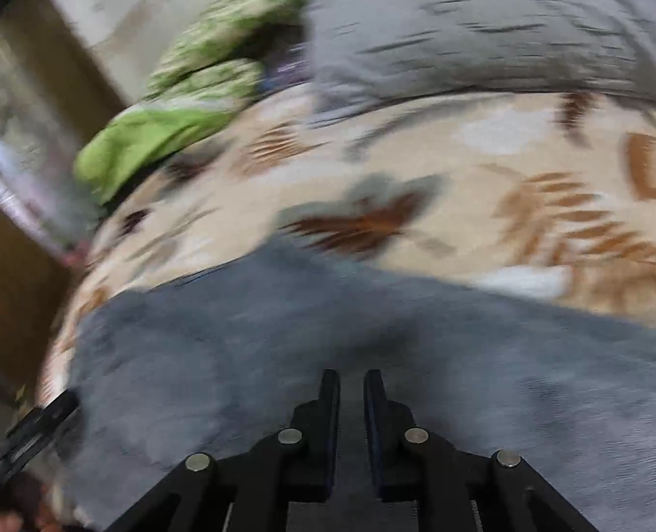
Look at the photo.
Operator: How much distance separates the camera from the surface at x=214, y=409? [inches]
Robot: around 6.0 in
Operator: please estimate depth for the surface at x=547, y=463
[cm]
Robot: around 7.6 cm
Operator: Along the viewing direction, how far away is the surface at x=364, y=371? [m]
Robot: around 0.139 m
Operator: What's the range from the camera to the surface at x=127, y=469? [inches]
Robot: around 5.3 in
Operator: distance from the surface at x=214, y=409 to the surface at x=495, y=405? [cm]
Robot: around 15.1 cm
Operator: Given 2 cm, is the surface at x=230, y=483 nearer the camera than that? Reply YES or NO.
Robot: NO
